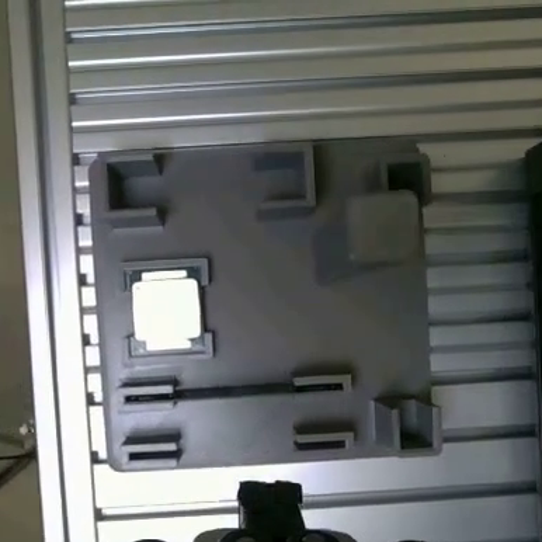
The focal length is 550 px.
- For a close-range photo scan at the same distance, which of the grey moulded tray at (261, 267) or the grey holder block at (405, 424) would take fewer shots to cover completely?
- the grey holder block
- Which vertical edge of the picture, right or left, is nearest to the grey holder block at (405, 424)?
- right
- If claim one is that the grey holder block at (405, 424) is narrower than the grey moulded tray at (261, 267) and claim two is that the grey holder block at (405, 424) is wider than the grey moulded tray at (261, 267), which is accurate, claim one or claim two?
- claim one
